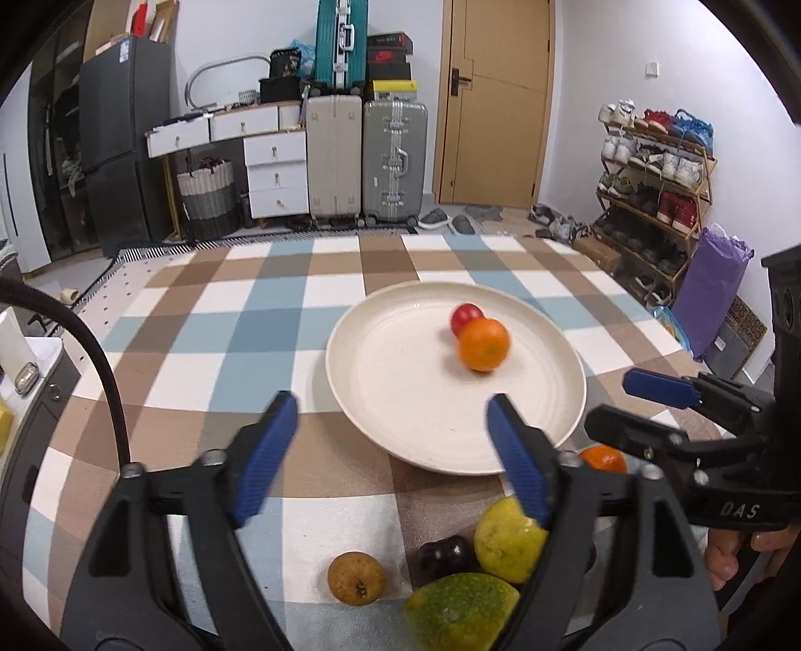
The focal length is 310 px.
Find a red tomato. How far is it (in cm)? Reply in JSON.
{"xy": [465, 316], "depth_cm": 28.0}
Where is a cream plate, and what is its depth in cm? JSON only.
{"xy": [391, 400], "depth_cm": 24.1}
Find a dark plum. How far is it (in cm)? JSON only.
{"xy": [445, 555], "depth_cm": 12.6}
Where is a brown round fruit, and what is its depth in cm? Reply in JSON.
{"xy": [357, 577], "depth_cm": 11.2}
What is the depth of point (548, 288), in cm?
41.2
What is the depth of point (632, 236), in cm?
140.6
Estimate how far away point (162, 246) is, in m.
1.700
